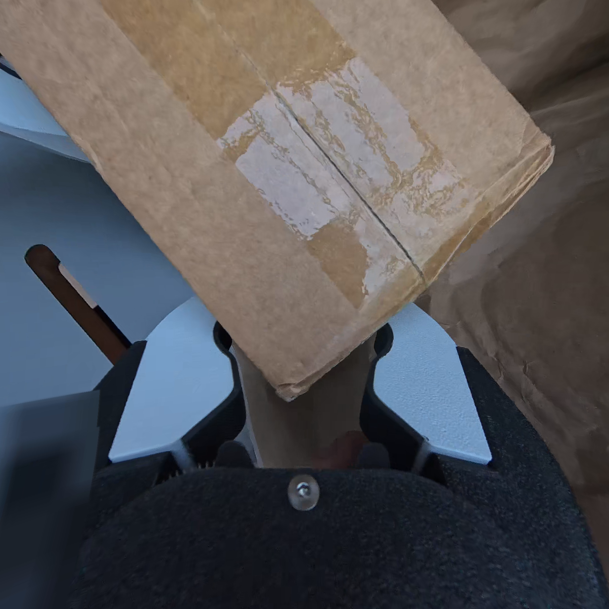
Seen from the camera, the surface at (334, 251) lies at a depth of 76 millimetres.
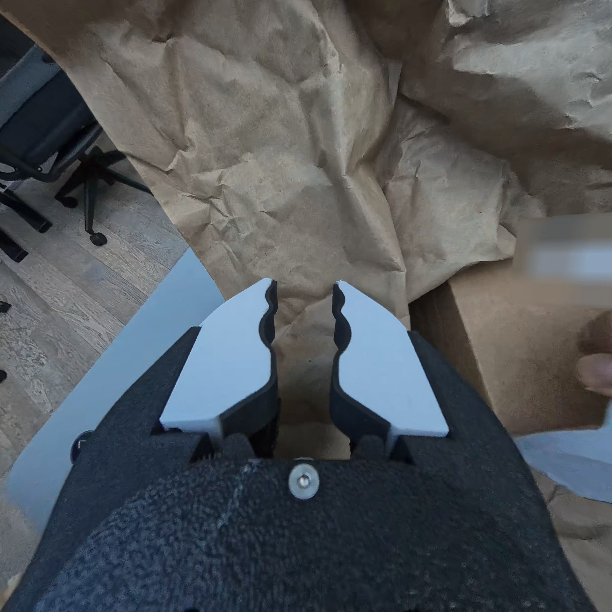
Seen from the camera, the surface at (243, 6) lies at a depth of 96 millimetres.
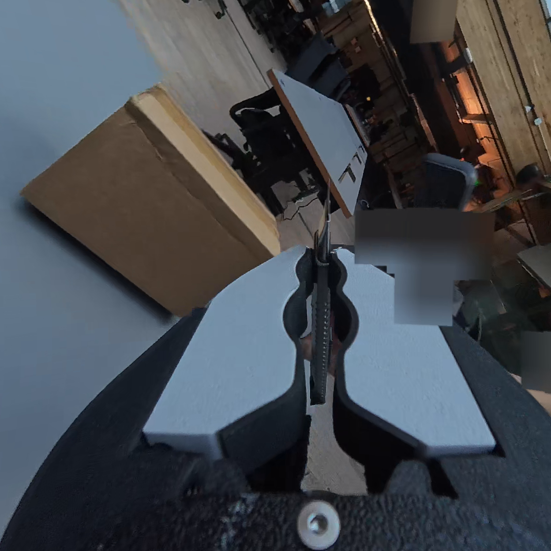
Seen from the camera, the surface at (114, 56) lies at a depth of 593 millimetres.
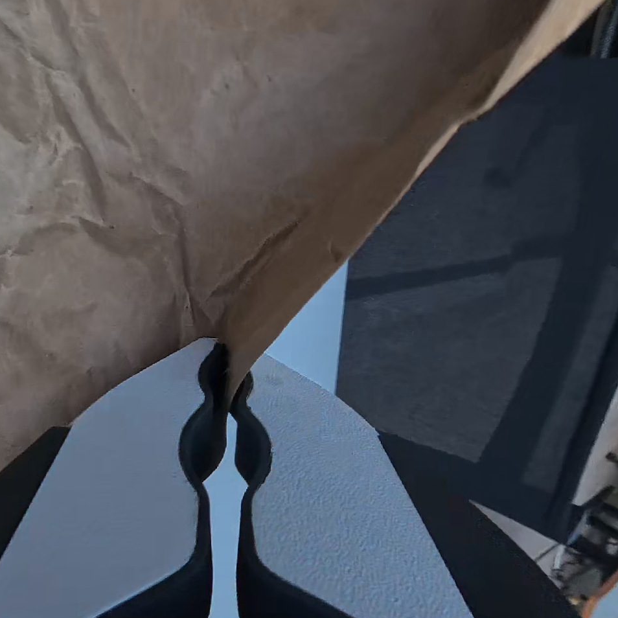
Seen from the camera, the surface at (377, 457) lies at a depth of 90 millimetres.
